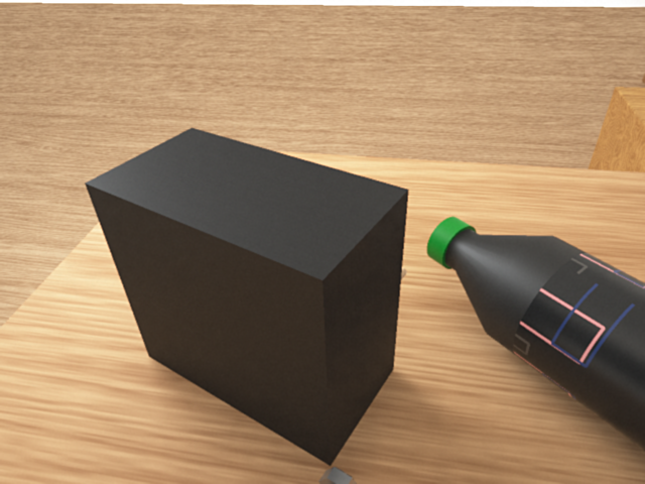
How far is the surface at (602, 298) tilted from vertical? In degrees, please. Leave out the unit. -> 69
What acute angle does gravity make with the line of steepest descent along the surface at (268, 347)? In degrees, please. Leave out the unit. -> 0
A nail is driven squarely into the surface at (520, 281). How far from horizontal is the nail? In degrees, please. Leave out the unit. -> 46
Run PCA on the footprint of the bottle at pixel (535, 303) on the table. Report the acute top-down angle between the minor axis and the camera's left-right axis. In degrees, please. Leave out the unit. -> 35
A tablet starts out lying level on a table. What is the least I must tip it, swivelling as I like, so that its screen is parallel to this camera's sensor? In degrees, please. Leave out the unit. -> 53
